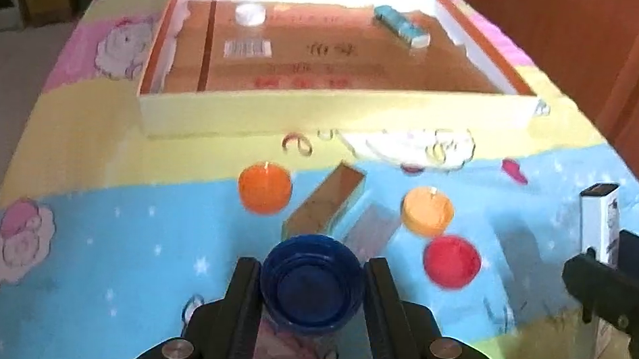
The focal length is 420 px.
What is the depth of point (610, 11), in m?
0.49
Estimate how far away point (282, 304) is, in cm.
11.4
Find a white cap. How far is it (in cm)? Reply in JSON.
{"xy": [248, 13], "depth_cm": 39.2}
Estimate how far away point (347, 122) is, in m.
0.29
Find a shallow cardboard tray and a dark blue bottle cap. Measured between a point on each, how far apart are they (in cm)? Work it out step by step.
Shallow cardboard tray: pixel (335, 113), depth: about 28.0 cm
Dark blue bottle cap: pixel (313, 291), depth: about 11.7 cm
Offset across the image: about 7.1 cm
Depth offset = 28.0 - 11.7 = 16.3 cm
Straight-line distance = sqrt(offset across the image^2 + depth offset^2) = sqrt(7.1^2 + 16.3^2) = 17.8 cm
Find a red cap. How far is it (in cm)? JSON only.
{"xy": [452, 260], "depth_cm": 21.6}
